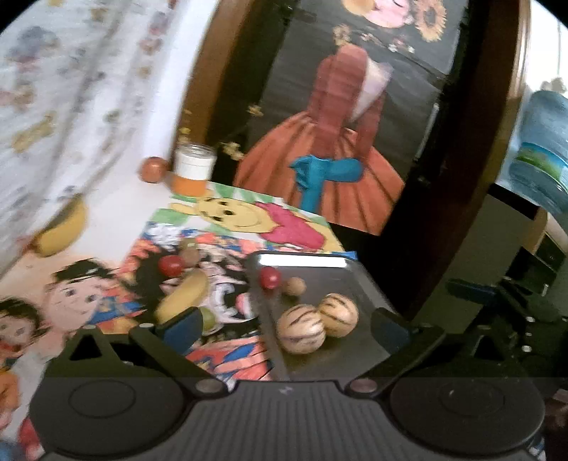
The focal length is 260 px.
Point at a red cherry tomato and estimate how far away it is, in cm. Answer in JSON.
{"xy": [269, 274], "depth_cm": 35.1}
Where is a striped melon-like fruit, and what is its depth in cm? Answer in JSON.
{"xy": [300, 330], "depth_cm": 25.4}
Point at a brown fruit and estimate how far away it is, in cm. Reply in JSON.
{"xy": [154, 167], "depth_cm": 51.5}
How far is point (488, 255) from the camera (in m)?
0.622
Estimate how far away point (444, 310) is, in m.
0.750
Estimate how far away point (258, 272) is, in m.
0.371
